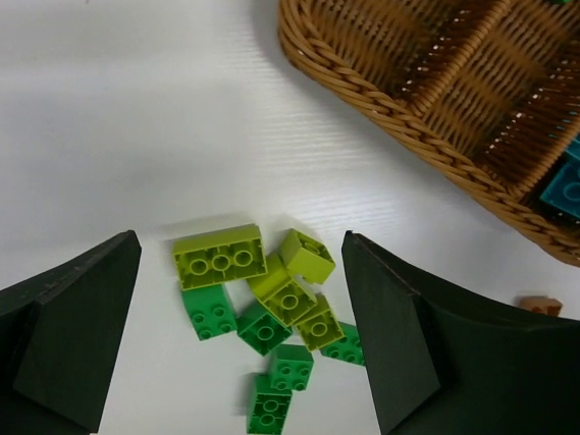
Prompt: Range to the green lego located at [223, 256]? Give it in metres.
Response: 0.282 metres

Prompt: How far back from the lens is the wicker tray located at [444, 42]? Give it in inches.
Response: 9.6 inches

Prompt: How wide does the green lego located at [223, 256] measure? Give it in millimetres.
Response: 36 millimetres

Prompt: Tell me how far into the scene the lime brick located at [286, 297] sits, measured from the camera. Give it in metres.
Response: 0.311 metres

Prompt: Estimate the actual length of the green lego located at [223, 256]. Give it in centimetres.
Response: 6.3 centimetres

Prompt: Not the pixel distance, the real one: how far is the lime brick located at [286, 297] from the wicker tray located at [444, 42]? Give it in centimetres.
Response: 20.9 centimetres

